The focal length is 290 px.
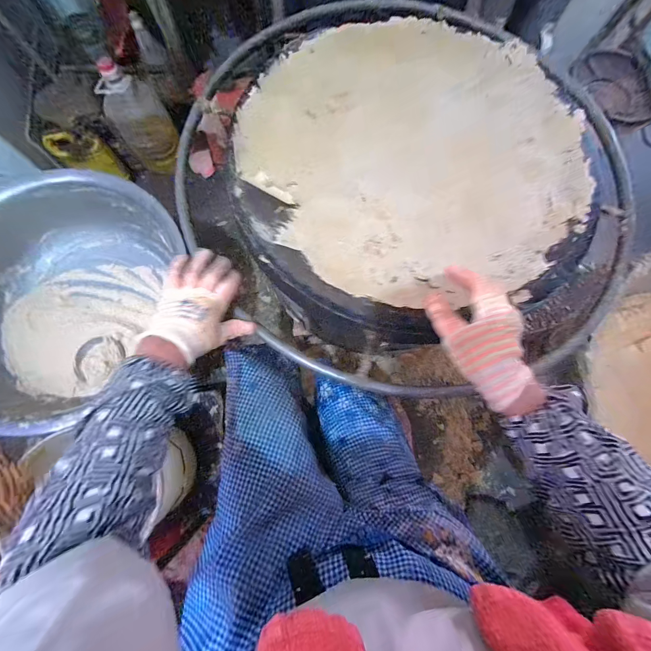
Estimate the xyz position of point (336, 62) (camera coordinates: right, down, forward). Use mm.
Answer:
(21, -492, 550)

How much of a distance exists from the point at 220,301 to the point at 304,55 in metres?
0.50

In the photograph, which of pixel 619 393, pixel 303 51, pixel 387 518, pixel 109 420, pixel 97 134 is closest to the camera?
pixel 109 420

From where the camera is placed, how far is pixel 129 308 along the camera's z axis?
2.422ft

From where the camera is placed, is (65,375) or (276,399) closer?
(276,399)

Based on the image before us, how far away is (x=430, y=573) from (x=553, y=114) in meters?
0.76

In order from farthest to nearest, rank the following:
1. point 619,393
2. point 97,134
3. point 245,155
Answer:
point 97,134, point 619,393, point 245,155

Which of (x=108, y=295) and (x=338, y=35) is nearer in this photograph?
(x=338, y=35)

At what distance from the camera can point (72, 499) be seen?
0.23m

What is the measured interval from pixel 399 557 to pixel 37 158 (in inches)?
53.19

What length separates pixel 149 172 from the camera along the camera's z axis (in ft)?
3.67

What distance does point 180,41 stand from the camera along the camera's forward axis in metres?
0.93

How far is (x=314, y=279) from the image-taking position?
0.44 metres

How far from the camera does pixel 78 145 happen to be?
94.9 centimetres

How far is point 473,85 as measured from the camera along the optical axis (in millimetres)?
578

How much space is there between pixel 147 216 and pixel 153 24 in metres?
0.69

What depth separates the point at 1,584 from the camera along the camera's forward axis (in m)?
0.19

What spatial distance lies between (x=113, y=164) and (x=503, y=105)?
3.936 feet

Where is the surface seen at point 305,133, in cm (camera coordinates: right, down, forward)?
(-3.6, -33.5, 51.4)

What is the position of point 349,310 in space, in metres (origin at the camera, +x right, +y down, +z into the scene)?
(0.036, -0.022, 0.441)

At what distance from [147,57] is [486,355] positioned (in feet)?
4.14

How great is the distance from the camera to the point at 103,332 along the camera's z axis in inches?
27.50

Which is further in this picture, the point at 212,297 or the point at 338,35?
the point at 338,35
